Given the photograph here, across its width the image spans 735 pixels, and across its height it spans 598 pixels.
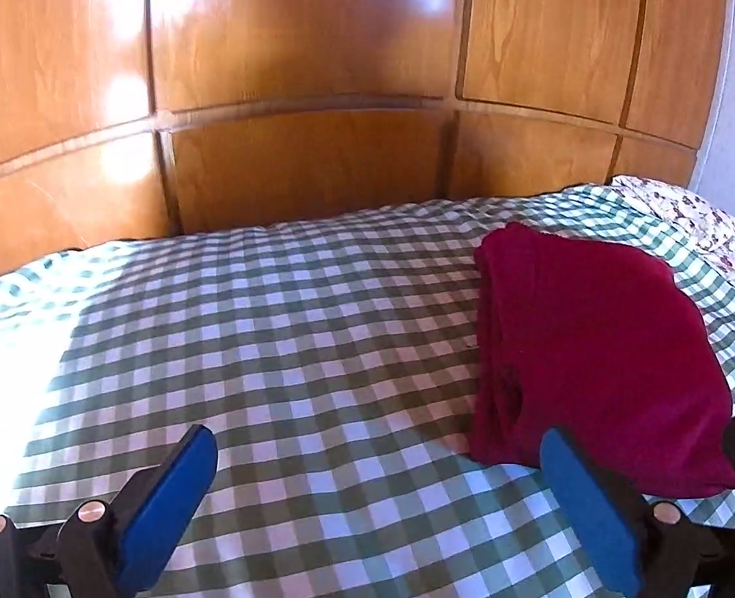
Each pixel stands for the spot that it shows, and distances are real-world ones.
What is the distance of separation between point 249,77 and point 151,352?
0.341m

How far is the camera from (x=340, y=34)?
426 mm

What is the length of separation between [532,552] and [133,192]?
56.4 centimetres

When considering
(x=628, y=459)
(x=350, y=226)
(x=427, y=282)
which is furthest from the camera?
(x=350, y=226)

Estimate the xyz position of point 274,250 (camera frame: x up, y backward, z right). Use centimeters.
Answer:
(5.3, -42.3, -9.9)

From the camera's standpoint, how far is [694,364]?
0.219 meters

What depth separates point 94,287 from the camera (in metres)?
0.372

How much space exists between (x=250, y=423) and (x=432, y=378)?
0.439ft

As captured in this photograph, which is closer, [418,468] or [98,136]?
[418,468]

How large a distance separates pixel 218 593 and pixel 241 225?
468 mm

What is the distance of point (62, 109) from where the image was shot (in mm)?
353

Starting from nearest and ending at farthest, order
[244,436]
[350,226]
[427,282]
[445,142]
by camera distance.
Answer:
1. [244,436]
2. [427,282]
3. [350,226]
4. [445,142]

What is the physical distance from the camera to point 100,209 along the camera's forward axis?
45.0 cm

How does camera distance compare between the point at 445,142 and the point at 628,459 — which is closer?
the point at 628,459

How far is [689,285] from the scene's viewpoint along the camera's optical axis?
45.5 centimetres

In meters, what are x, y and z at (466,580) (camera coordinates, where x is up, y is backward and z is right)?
(-0.147, -0.170, 0.052)

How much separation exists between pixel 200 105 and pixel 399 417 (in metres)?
0.425

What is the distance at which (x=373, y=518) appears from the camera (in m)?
0.202

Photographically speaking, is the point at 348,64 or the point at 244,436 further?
the point at 348,64

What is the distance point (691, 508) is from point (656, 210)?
2.084 feet

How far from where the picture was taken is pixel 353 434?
0.250 metres

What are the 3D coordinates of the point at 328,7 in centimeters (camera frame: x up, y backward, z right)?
(35.8, -40.0, -5.0)

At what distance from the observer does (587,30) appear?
1.636ft
